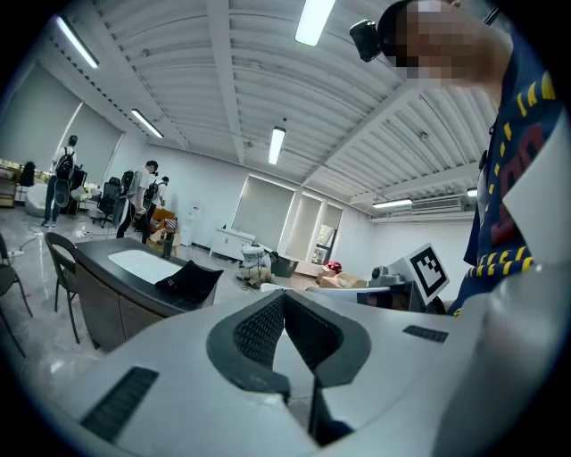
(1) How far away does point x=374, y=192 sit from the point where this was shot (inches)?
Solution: Approx. 125.6in.
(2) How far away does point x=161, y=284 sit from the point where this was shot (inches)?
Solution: Approx. 16.6in.
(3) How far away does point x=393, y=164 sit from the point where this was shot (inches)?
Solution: Approx. 77.9in.
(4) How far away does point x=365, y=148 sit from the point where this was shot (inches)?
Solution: Approx. 76.4in.
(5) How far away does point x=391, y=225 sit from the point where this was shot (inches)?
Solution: Approx. 155.9in.
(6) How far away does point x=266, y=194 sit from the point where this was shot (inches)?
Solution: Approx. 160.7in.
